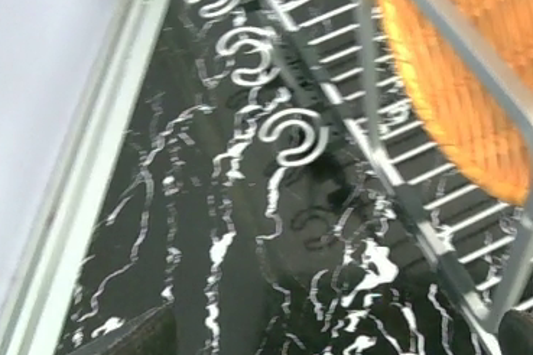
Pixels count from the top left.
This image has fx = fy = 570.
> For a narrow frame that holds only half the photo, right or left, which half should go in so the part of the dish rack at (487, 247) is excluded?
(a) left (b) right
(a)
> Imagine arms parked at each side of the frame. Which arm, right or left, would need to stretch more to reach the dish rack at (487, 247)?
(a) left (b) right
(a)
